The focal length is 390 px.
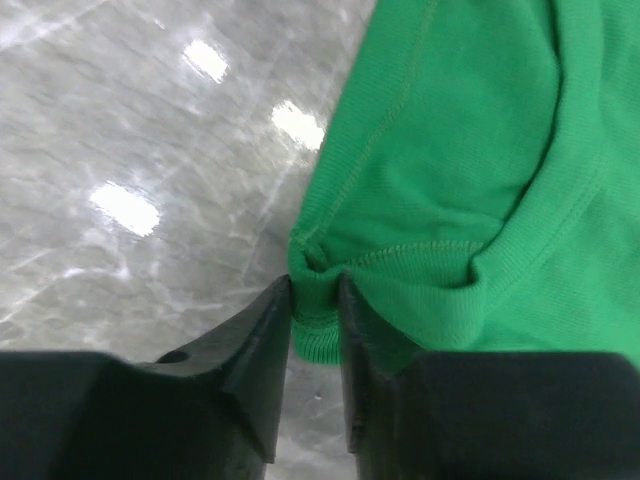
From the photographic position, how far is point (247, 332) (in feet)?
0.30

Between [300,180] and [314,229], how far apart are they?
0.02m

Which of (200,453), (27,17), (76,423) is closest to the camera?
(76,423)

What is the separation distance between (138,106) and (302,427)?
145 mm

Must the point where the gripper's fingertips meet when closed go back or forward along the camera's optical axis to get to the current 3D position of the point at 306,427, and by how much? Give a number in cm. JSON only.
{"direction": "forward", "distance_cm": 1.9}

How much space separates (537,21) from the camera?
15.1 centimetres

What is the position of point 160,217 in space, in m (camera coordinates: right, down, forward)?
(-0.065, -0.008, 0.151)

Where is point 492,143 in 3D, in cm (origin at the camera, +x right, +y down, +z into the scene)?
(6.5, -3.7, 15.5)

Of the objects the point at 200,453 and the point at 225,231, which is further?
the point at 225,231

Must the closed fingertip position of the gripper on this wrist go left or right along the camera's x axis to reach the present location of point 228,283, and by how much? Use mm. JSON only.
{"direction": "left", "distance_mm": 34}

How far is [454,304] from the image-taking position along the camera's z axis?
151 mm

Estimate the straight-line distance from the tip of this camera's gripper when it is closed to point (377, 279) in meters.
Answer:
0.03

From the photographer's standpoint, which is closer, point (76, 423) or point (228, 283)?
point (76, 423)

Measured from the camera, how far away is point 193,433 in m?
0.06

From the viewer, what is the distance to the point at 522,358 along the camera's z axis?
3.4 centimetres

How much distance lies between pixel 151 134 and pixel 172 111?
0.01 meters

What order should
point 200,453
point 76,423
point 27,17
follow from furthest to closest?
1. point 27,17
2. point 200,453
3. point 76,423

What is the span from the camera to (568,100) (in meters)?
0.15

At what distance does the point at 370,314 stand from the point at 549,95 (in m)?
0.12

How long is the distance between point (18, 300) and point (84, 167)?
5.8 centimetres

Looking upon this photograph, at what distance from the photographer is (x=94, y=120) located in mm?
145

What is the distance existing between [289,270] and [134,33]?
0.343 feet

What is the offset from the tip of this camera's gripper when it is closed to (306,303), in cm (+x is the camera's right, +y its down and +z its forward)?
(-0.3, 0.7, 0.5)

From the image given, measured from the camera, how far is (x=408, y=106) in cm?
15.0

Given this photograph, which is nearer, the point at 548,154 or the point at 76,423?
the point at 76,423

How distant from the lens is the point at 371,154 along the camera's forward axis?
0.493 feet

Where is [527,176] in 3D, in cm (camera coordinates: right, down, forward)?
(8.0, -2.5, 15.7)
